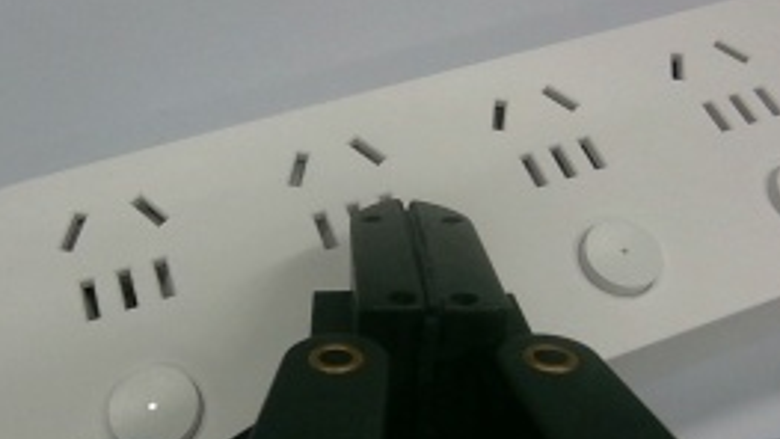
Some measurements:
* **the round white button at pixel (621, 253)_width:** 1.4 cm
